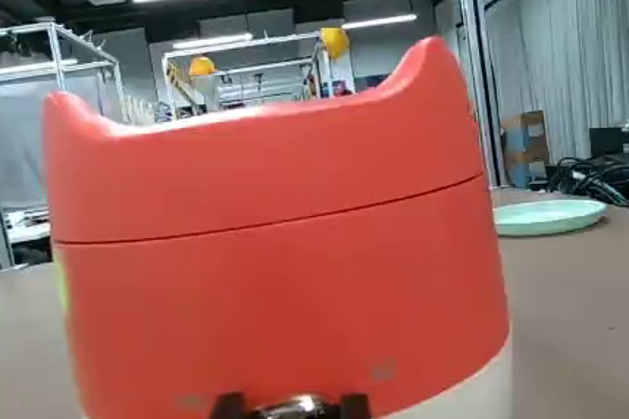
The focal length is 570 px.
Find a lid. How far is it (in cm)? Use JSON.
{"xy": [262, 165], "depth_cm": 15.3}
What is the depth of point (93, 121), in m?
0.17
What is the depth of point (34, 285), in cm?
98.2
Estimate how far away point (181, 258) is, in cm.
15.6
